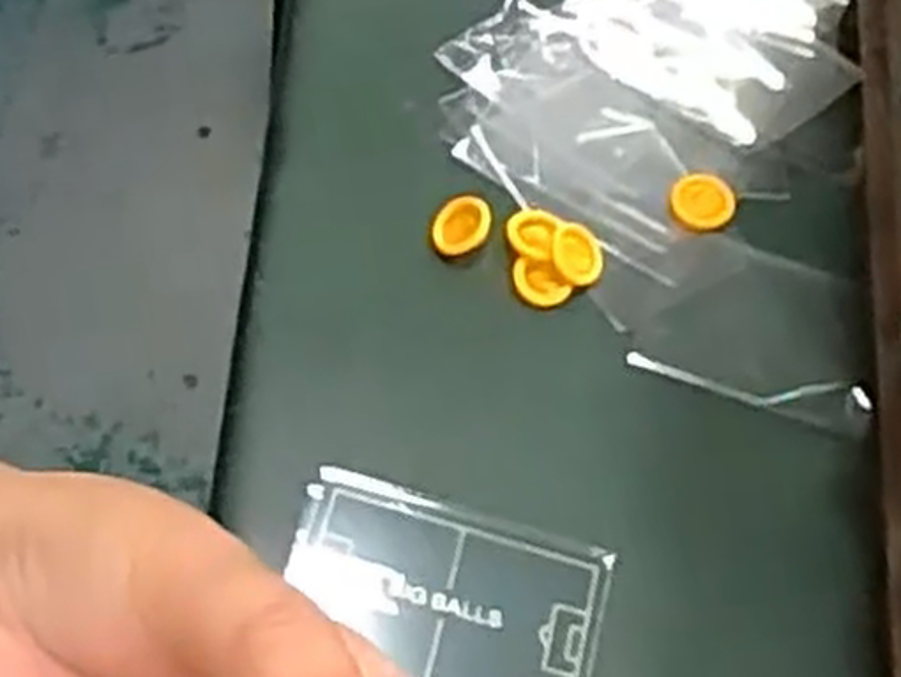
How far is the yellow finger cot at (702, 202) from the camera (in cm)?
44.5
